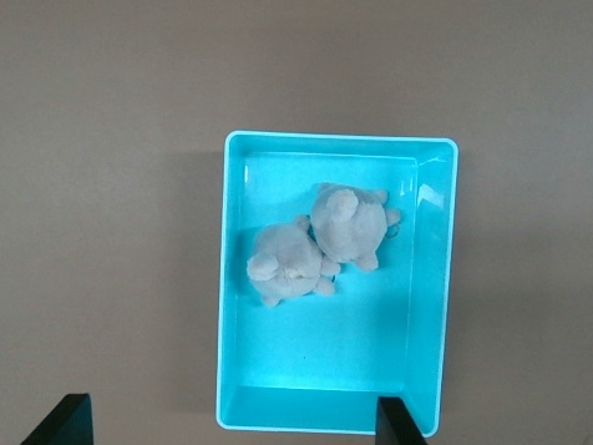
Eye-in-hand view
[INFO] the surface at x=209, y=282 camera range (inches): 24
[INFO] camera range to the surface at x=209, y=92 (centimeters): 60
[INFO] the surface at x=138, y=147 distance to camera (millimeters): 597
